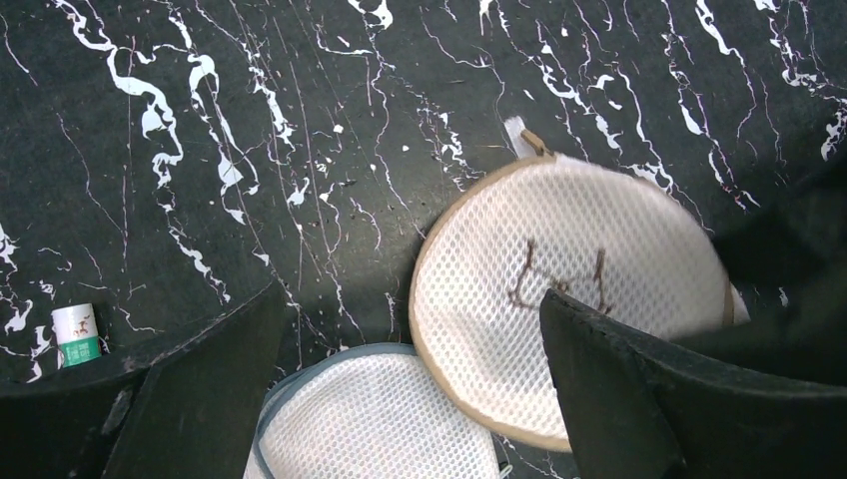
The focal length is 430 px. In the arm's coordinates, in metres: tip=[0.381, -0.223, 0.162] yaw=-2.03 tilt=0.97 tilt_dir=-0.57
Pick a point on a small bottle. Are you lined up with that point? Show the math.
Small bottle: at (75, 324)
Going straight down, the gripper lands at: (382, 290)
Error right in the picture ≈ -0.187 m
Error up in the picture ≈ -0.020 m
Picture right, in the arm's axes = (cos(yaw), sin(yaw)) = (cos(-2.03), sin(-2.03)) = (-0.443, -0.896)
Picture up, in the arm's axes = (-sin(yaw), cos(yaw)) = (0.896, -0.443)
Move = error right · picture right + error up · picture up = -0.187 · (-0.443, -0.896) + (-0.020) · (0.896, -0.443) = (0.065, 0.176) m
New position = tip + move = (0.381, -0.223) + (0.065, 0.176) = (0.446, -0.047) m
Distance to move = √(0.065² + 0.176²) = 0.188 m
Lined up (within 0.02 m)? 0.188 ≥ 0.02, so no
